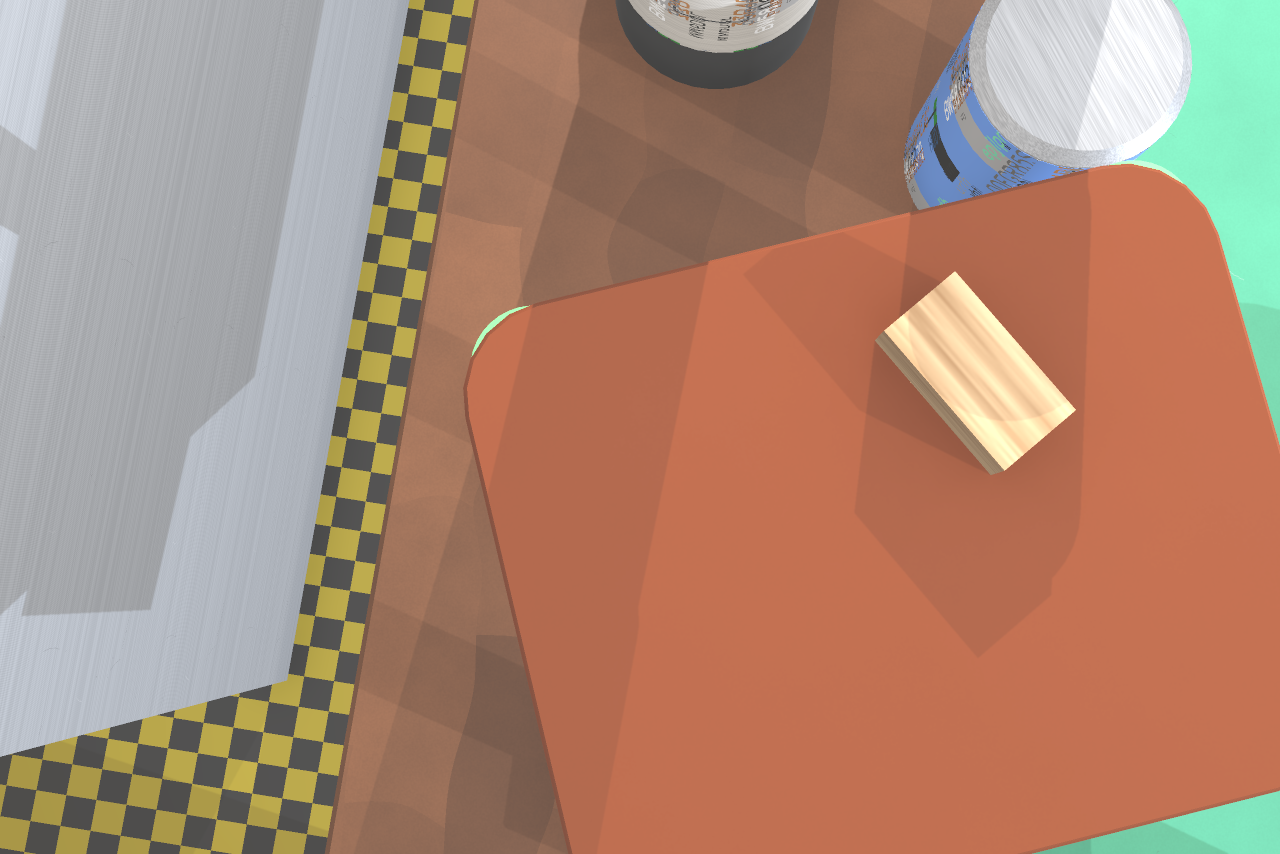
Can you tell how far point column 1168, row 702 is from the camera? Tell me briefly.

From the lens, point column 1168, row 702 is about 35.2 cm away.

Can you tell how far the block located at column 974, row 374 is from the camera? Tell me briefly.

From the lens, the block located at column 974, row 374 is about 34.6 cm away.

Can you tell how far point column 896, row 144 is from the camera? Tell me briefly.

From the lens, point column 896, row 144 is about 57.8 cm away.

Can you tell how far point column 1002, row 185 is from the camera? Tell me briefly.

From the lens, point column 1002, row 185 is about 49.1 cm away.

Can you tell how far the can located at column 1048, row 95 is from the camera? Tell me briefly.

From the lens, the can located at column 1048, row 95 is about 45.4 cm away.

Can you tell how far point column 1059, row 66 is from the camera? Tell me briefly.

From the lens, point column 1059, row 66 is about 45.5 cm away.

